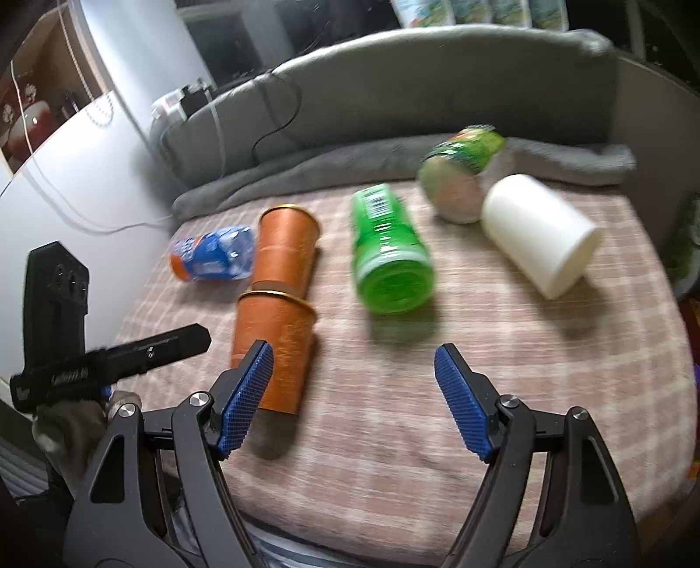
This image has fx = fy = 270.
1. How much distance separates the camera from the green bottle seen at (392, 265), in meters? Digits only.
0.184
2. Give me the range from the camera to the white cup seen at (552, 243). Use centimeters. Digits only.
15.0
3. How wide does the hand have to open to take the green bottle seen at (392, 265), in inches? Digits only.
2.1
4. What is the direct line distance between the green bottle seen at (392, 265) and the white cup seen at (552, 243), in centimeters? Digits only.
11.9
